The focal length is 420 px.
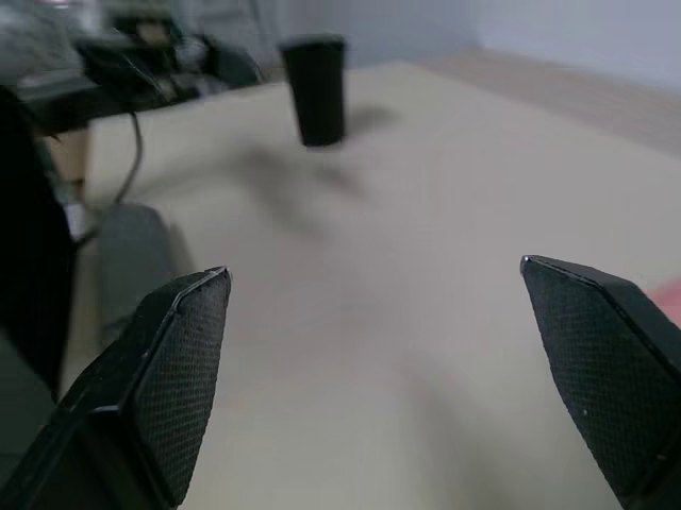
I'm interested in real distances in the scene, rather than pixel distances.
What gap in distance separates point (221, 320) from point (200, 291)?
0.62 inches

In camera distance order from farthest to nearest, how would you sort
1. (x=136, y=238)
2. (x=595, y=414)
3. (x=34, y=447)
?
(x=136, y=238) > (x=595, y=414) > (x=34, y=447)

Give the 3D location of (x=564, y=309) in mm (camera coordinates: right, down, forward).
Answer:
(46, 11, 84)

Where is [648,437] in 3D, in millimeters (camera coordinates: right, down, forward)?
(46, 27, 61)

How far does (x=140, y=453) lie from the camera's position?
0.058 meters

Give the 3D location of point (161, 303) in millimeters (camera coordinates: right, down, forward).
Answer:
(-30, 8, 72)

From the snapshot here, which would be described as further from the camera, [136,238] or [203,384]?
[136,238]

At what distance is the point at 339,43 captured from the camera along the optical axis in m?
0.495

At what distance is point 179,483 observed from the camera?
0.220ft

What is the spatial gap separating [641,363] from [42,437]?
85 mm

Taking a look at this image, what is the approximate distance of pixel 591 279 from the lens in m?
0.077

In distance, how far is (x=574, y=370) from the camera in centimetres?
8.0

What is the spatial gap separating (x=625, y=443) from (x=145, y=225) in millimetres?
376

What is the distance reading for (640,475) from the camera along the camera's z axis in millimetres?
63

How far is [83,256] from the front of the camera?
390 mm

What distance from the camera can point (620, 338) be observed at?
6.7 cm

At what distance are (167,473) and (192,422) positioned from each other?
0.033ft

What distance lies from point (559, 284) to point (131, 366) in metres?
0.081

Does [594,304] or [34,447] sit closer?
[34,447]

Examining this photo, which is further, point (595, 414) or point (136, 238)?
point (136, 238)

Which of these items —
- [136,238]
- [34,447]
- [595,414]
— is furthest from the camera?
[136,238]

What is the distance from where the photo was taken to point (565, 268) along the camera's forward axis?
0.086 meters
